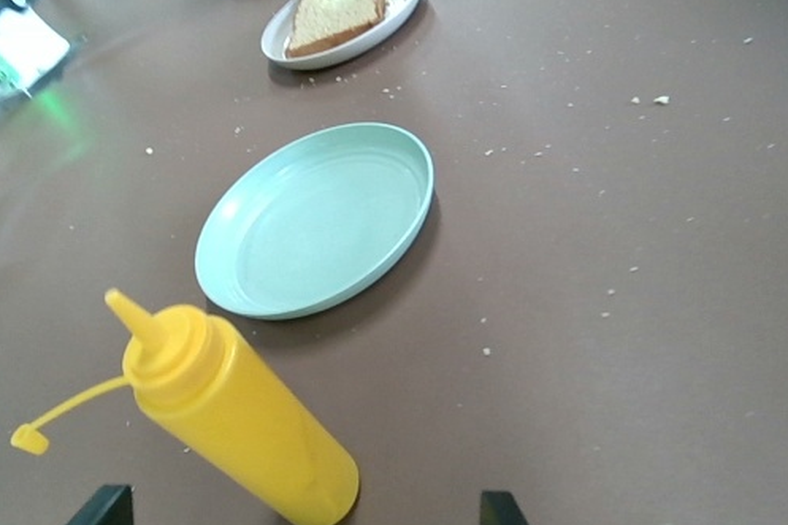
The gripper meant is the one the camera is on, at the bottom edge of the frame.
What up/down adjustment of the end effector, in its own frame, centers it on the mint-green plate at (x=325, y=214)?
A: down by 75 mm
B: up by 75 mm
B: up by 75 mm
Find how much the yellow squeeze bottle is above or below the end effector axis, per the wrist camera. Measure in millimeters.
Up by 18 mm.
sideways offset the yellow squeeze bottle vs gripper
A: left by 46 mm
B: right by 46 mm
A: left by 46 mm
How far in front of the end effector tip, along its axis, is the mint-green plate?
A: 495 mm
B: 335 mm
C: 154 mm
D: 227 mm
B: 335 mm
